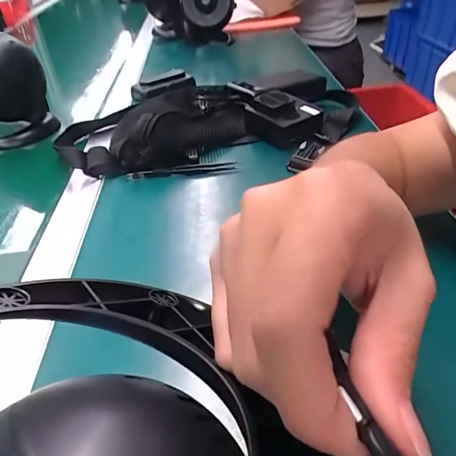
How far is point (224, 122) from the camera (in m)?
0.518
